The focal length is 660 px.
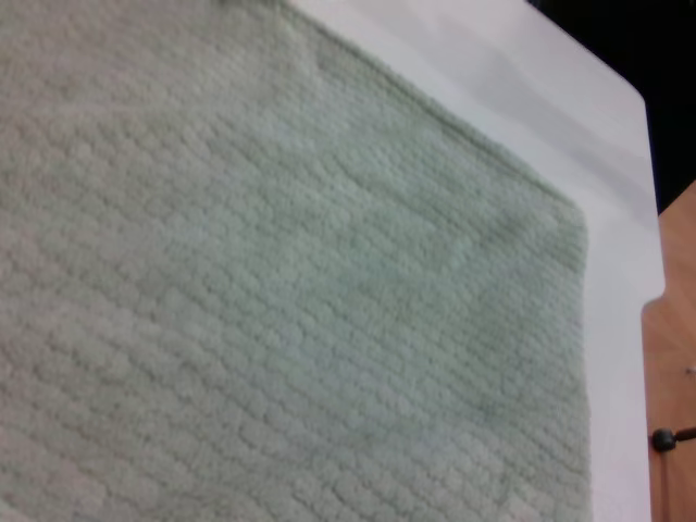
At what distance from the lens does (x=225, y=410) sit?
19.8cm

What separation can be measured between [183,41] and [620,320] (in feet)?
0.87

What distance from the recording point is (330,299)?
9.87 inches

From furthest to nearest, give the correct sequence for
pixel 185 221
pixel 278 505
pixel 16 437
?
pixel 185 221 > pixel 278 505 > pixel 16 437

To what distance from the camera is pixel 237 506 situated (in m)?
0.18

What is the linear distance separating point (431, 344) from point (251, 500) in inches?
4.16

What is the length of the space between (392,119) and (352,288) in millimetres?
139

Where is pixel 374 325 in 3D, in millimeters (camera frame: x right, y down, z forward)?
(13, 24, 255)

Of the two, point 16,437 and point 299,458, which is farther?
point 299,458

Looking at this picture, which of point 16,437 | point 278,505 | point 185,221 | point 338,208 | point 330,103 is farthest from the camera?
point 330,103

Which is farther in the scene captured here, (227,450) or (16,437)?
(227,450)

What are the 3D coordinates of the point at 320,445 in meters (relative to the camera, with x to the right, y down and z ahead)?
(-0.006, 0.057, 0.208)

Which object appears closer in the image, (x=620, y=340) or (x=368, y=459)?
(x=368, y=459)

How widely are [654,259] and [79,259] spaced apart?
0.37 meters

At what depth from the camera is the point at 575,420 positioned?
282 mm

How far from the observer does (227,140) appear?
27.9cm

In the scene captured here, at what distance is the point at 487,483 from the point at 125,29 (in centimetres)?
23.9

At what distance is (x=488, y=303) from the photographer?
0.30 metres

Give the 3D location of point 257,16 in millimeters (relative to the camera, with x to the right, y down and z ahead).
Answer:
(-45, -134, 363)

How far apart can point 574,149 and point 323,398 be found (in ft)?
1.15

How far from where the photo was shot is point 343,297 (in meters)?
0.26

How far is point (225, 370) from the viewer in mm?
208

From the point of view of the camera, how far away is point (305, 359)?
0.743ft
